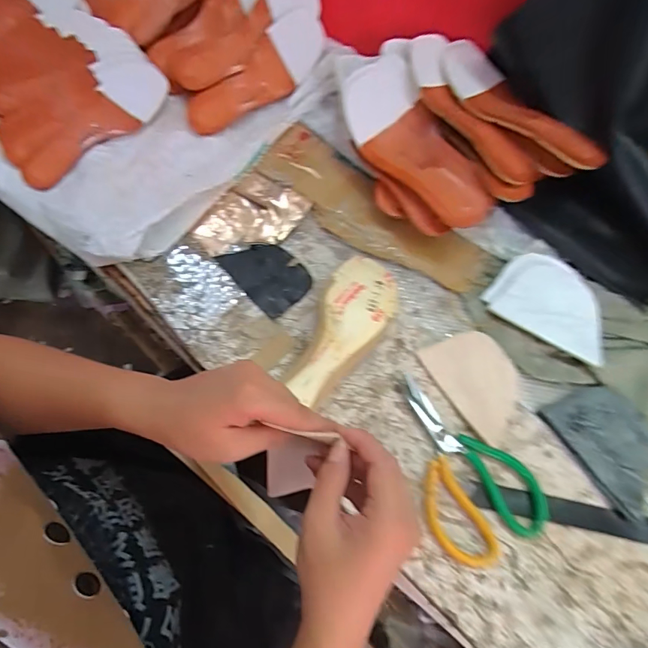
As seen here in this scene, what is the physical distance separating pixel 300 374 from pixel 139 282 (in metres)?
0.232

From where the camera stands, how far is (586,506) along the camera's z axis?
0.440 m

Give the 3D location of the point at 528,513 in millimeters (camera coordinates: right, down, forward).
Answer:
(199, 190, 432)

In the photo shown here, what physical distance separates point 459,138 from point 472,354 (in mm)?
269

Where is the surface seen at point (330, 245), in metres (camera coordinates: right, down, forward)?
(0.004, -0.098, 0.554)

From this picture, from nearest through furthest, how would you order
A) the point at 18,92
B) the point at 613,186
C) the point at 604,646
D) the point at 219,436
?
1. the point at 219,436
2. the point at 604,646
3. the point at 613,186
4. the point at 18,92

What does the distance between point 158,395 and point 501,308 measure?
1.307ft

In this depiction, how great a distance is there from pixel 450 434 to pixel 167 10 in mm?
759

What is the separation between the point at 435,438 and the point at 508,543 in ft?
0.380

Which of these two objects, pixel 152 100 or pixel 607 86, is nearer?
pixel 607 86

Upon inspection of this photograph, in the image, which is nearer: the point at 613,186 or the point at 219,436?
the point at 219,436

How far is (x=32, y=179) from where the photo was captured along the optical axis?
1.794ft

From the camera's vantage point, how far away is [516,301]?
1.698 feet

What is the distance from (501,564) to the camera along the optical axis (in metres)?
0.408

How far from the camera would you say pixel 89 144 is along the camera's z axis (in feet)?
1.865

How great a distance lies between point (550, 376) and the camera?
498 millimetres

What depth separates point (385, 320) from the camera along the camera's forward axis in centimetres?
49.2

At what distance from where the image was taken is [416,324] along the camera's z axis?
0.516 meters

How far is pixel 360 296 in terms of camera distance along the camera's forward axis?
19.55 inches

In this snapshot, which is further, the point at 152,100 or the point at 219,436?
the point at 152,100

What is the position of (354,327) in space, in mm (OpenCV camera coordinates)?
(30, 5, 475)

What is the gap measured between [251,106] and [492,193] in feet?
1.196

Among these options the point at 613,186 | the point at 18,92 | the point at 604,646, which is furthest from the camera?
the point at 18,92
